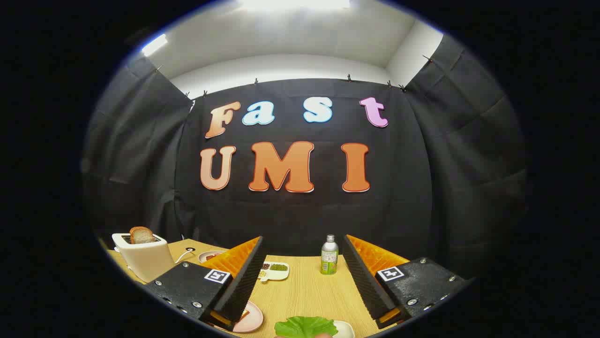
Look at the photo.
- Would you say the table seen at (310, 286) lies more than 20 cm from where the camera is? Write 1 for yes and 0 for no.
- 1
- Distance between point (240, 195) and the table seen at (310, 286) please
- Approximately 67.8 cm.
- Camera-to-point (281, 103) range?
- Approximately 97.8 cm.
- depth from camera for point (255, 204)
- Approximately 82.5 cm.
